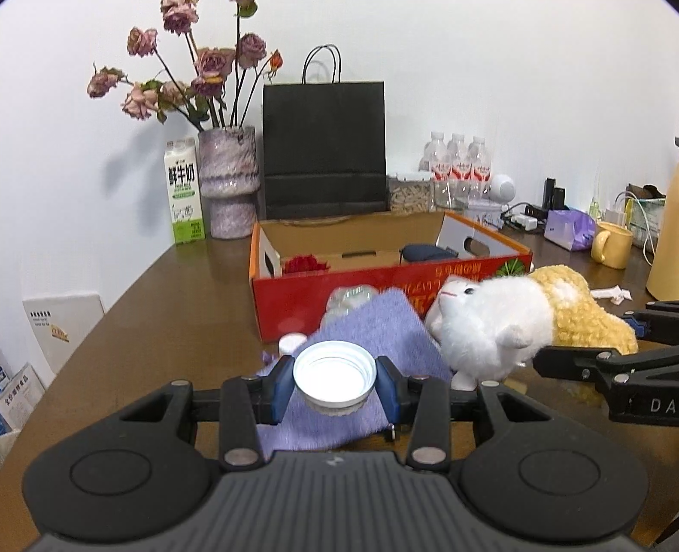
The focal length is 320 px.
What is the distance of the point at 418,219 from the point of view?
1.758 ft

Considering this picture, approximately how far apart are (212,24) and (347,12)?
1.086 ft

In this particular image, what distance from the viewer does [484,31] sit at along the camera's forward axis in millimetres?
622

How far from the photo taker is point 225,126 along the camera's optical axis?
0.567 meters

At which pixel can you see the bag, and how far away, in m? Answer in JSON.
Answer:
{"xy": [324, 147], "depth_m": 0.619}

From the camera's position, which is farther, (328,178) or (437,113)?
(437,113)

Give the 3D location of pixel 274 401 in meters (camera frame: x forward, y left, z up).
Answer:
(0.100, 0.022, -0.042)

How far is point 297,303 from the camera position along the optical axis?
0.296m

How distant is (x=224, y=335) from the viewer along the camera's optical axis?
326 mm

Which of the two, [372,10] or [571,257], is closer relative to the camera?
[571,257]

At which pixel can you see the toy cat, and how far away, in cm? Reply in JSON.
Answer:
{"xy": [498, 323], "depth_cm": 13.9}

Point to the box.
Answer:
(382, 293)

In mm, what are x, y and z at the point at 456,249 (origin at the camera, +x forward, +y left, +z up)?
(507, -193, 45)

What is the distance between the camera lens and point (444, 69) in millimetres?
666

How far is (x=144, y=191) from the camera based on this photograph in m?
0.697

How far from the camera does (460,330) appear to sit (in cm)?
14.7

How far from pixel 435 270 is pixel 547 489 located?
284 mm

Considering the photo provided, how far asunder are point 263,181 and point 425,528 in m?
0.715

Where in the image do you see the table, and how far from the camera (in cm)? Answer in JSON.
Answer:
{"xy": [167, 306], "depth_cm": 38.8}

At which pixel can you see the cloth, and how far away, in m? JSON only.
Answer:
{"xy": [373, 332], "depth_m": 0.238}

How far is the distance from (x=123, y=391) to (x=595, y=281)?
2.249ft

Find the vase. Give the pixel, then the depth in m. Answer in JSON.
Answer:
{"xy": [229, 181], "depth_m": 0.606}

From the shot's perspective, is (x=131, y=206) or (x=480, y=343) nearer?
(x=480, y=343)
